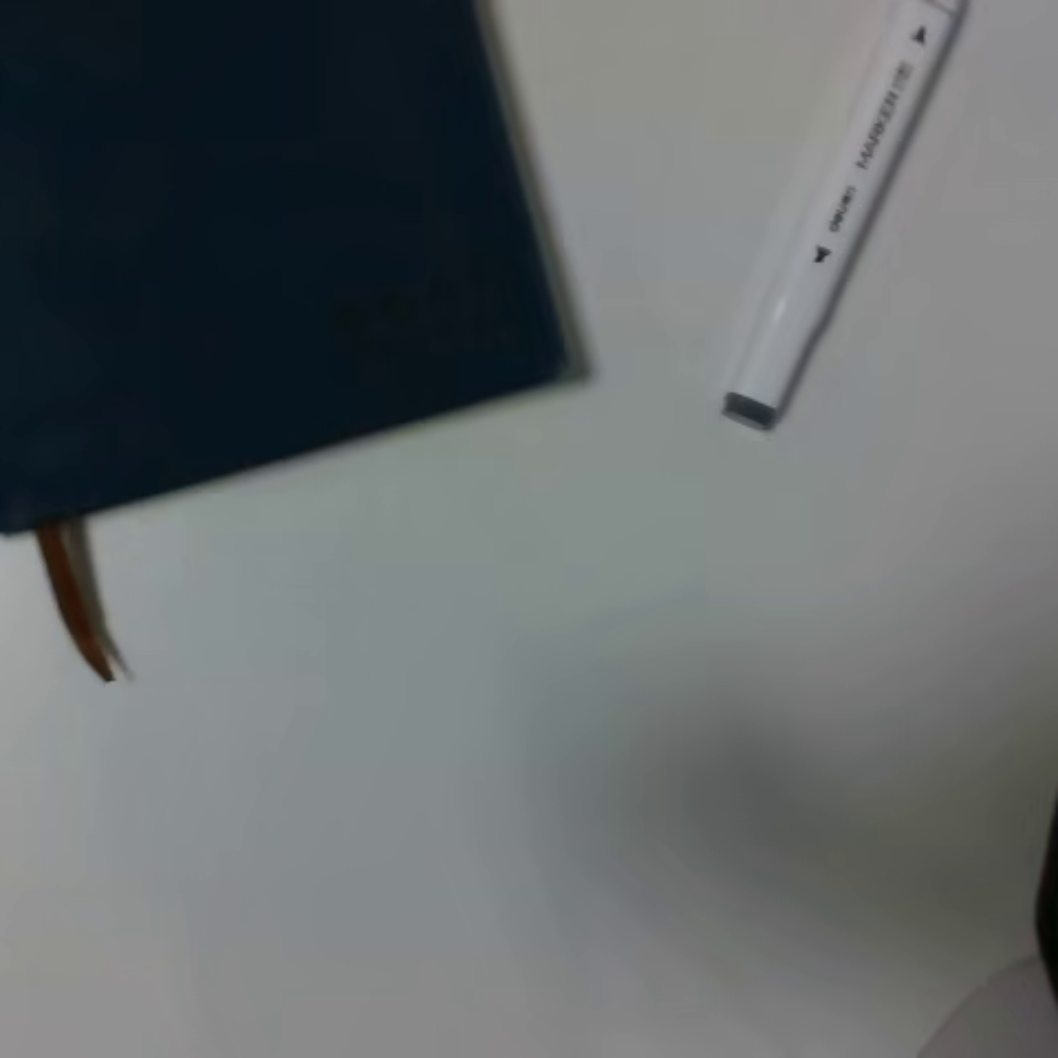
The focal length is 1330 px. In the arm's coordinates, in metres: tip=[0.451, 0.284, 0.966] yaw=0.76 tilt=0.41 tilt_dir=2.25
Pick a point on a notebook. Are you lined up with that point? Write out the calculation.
Notebook: pixel (192, 234)
Going straight down, the gripper lands at: (413, 652)
Gap right in the image ≈ -0.054 m
Gap up in the image ≈ 0.106 m
Image right, in the arm's axes = (cos(yaw), sin(yaw)) = (cos(0.76), sin(0.76)) = (0.725, 0.689)
Image up, in the arm's axes = (-sin(yaw), cos(yaw)) = (-0.689, 0.725)
Move = gap right * image right + gap up * image up = -0.054 * (0.725, 0.689) + 0.106 * (-0.689, 0.725) = (-0.112, 0.040) m
New position = tip + move = (0.451, 0.284) + (-0.112, 0.040) = (0.339, 0.324) m
Distance to move = sqrt((-0.112)^2 + 0.040^2) = 0.119 m
Lined up (within 0.02 m)? 0.119 >= 0.02, so no
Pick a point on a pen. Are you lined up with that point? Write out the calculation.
Pen: pixel (834, 210)
Going straight down, the gripper lands at: (413, 652)
Gap right in the image ≈ 0.112 m
Gap up in the image ≈ 0.117 m
Image right, in the arm's axes = (cos(yaw), sin(yaw)) = (cos(0.76), sin(0.76)) = (0.725, 0.689)
Image up, in the arm's axes = (-sin(yaw), cos(yaw)) = (-0.689, 0.725)
Move = gap right * image right + gap up * image up = 0.112 * (0.725, 0.689) + 0.117 * (-0.689, 0.725) = (0.001, 0.162) m
New position = tip + move = (0.451, 0.284) + (0.001, 0.162) = (0.452, 0.446) m
Distance to move = sqrt(0.001^2 + 0.162^2) = 0.162 m
Lined up (within 0.02 m)? 0.162 >= 0.02, so no
